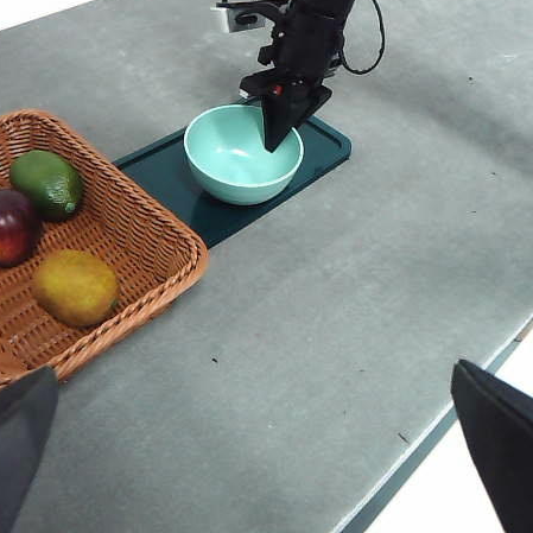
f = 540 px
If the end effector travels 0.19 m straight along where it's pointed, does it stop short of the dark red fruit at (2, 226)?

yes

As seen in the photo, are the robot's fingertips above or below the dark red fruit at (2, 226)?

below

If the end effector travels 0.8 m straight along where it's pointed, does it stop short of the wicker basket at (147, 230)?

no

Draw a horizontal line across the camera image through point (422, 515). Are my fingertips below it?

no

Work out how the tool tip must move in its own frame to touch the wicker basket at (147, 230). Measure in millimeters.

99 mm to the left, 82 mm down and 349 mm forward

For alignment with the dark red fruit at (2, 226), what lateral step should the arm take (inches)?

8.5 in to the left

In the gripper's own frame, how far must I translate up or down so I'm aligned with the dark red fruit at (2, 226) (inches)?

2.8 in down

